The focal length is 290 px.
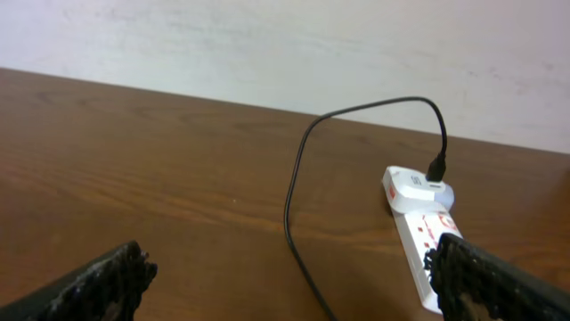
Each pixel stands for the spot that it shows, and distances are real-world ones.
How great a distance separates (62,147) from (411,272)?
48.4 centimetres

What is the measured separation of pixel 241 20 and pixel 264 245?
0.43 m

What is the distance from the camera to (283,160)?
1.456 feet

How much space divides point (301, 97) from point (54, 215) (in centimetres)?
45.0

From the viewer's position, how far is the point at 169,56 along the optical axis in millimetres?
582

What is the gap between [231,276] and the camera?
0.876ft

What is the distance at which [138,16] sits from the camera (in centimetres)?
54.4

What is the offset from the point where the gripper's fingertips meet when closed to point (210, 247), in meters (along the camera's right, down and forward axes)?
(-0.073, 0.055, 0.198)

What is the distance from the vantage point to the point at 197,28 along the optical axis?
551 millimetres

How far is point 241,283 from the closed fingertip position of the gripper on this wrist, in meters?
0.19

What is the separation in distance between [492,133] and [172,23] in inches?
26.87

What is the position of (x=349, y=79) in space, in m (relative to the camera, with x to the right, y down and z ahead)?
(0.134, -0.157, 0.573)

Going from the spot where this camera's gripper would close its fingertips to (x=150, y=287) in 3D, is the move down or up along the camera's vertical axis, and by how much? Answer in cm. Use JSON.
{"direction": "down", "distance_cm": 7.7}

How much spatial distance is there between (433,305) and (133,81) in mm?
649

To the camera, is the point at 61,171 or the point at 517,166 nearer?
the point at 61,171

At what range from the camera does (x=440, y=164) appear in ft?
1.08

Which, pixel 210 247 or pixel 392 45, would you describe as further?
pixel 392 45

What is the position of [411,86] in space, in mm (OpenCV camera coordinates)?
(255, -143, 567)

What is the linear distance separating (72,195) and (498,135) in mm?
750

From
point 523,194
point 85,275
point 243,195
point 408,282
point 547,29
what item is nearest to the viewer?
point 85,275

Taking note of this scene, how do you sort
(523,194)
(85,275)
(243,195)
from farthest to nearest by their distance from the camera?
1. (523,194)
2. (243,195)
3. (85,275)

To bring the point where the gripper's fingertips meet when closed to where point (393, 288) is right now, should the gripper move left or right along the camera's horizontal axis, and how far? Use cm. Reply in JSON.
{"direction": "right", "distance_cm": 10.7}

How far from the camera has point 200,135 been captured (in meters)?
0.48

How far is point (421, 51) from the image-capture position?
0.53m

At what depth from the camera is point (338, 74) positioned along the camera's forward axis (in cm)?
57.0

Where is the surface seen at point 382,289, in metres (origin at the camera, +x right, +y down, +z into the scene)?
(0.096, 0.125, 0.275)

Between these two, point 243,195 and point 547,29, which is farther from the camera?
point 547,29
